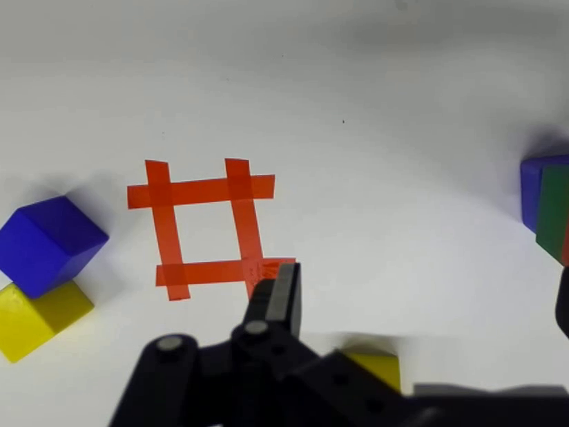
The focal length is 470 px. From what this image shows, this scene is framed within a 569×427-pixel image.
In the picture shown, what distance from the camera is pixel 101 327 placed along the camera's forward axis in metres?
0.420

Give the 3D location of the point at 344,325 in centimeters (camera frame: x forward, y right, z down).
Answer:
(37.4, 4.8, 9.0)

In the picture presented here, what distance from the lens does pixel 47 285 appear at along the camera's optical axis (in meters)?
0.365

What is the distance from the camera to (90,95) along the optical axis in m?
0.376

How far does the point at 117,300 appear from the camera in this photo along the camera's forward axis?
0.411 m

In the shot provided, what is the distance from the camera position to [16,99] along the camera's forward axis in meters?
0.389

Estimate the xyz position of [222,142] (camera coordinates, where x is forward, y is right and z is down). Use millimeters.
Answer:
(363, -46, -53)

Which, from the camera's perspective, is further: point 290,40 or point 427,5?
point 290,40

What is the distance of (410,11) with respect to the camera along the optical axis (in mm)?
316

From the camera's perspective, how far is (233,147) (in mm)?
362

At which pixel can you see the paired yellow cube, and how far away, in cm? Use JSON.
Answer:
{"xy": [29, 320], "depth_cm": 37.0}

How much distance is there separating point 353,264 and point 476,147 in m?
0.126

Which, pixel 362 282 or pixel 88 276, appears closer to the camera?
pixel 362 282

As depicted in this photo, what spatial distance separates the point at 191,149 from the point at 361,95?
134mm

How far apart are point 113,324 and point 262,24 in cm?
27.2

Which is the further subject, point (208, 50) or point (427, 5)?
point (208, 50)

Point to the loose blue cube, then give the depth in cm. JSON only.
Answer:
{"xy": [45, 247], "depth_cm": 35.4}

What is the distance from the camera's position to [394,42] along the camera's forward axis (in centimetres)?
32.2

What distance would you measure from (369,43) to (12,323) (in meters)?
0.331

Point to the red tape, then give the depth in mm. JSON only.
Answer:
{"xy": [201, 191], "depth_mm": 374}
